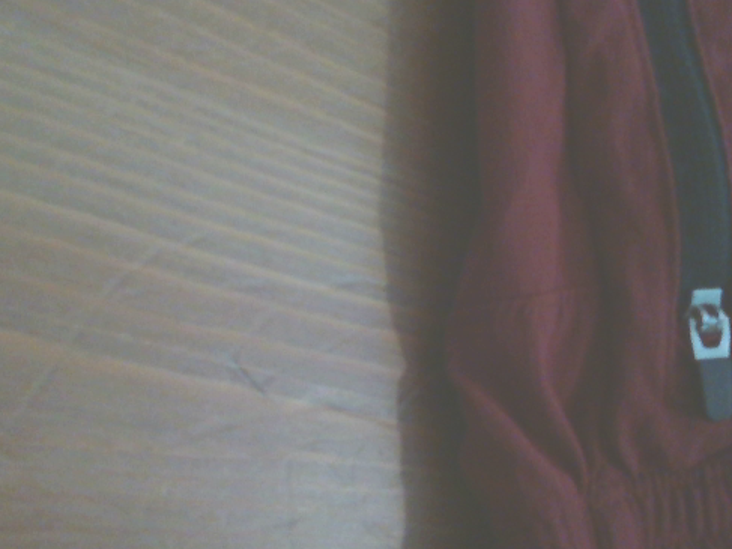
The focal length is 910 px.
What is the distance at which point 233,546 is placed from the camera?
0.122 m

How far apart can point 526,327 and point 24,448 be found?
0.073 m

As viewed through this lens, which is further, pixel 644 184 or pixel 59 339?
pixel 644 184

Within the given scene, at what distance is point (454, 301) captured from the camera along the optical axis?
0.142m

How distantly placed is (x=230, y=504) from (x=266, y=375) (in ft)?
0.059

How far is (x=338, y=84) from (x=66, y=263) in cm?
5.2

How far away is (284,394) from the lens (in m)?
0.129

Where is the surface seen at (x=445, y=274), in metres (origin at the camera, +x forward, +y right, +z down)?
(0.150, 0.013, 0.000)

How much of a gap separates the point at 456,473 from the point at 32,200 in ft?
0.253

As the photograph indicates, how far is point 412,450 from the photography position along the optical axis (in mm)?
142

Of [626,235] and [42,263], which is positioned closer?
[42,263]

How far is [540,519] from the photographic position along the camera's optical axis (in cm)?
13.5

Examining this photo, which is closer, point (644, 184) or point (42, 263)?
point (42, 263)

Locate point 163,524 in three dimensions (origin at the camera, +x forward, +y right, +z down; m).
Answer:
(0.117, -0.026, 0.032)

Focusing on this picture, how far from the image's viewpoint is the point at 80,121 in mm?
116

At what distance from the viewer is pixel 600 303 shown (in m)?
0.148

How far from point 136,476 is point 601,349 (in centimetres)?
7.6

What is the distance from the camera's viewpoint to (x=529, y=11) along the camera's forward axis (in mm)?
147

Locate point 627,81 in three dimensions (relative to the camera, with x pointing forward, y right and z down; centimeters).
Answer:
(14.9, 4.2, -3.1)

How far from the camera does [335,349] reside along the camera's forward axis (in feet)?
0.444

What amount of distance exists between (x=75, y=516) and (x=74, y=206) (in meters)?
0.038
